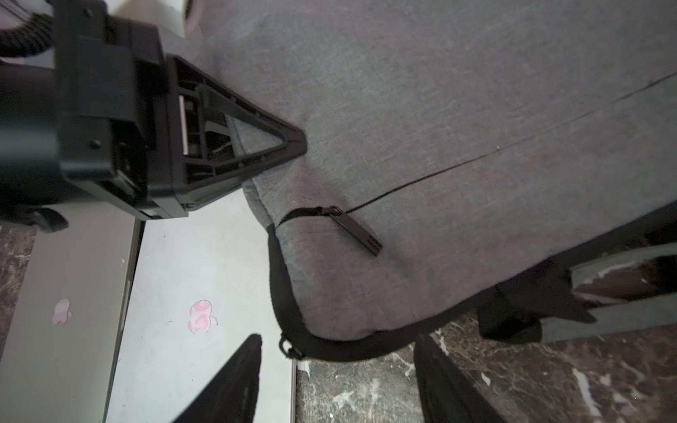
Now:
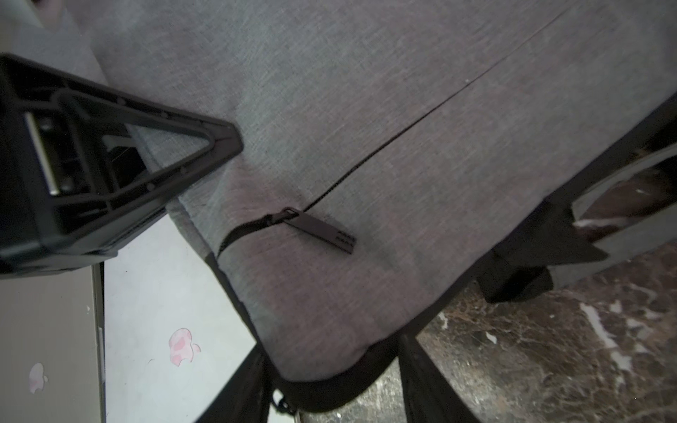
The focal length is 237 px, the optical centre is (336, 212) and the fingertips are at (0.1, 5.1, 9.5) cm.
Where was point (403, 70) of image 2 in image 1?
[448, 127]
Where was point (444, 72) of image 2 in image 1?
[481, 135]
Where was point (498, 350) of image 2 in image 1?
[489, 392]
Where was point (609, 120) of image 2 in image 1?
[615, 207]
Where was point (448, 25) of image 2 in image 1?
[492, 99]
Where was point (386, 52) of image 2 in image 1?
[437, 109]
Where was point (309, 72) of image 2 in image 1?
[373, 110]
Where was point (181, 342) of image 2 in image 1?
[201, 312]
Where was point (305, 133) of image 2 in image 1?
[359, 153]
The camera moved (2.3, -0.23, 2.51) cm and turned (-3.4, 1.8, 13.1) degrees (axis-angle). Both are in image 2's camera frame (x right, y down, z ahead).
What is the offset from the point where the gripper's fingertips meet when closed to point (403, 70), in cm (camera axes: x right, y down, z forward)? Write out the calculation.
Same point in image 1: (448, 127)
Lens distortion: small
Without the rotation = (448, 127) rotated by (3.4, -1.8, -13.1) degrees = (418, 89)
Parallax in y = 89 − 70 = 19 px
Pixels from centre = 89 − 212 = -123 px
Depth = (focal length × move down − pixels from centre × move ahead) / parallax = (237 × (-0.23) − (-123) × 2.51) / 19 = (-54.51 − (-308.73)) / 19 = 254.22 / 19 = 13.4 cm
Right of the camera ≈ 3.8 cm
Down from the camera ≈ -7.5 cm
Offset = (right, down, depth) − fingertips = (3.8, -7.5, 13.4) − (0.1, 5.1, 9.5) = (3.7, -12.6, 3.9) cm
If I closed now, would that point be between the fingertips? no
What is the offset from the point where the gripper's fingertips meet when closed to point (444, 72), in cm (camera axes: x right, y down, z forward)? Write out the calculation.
Same point in image 1: (481, 135)
Lens distortion: small, but non-square pixels can throw off triangulation
Estimated depth ≈ 12.3 cm
Right of the camera ≈ 5.6 cm
Down from the camera ≈ -6.8 cm
Offset = (right, down, depth) − fingertips = (5.6, -6.8, 12.3) − (0.1, 5.1, 9.5) = (5.5, -11.9, 2.8) cm
If I closed now, would that point be between the fingertips? no
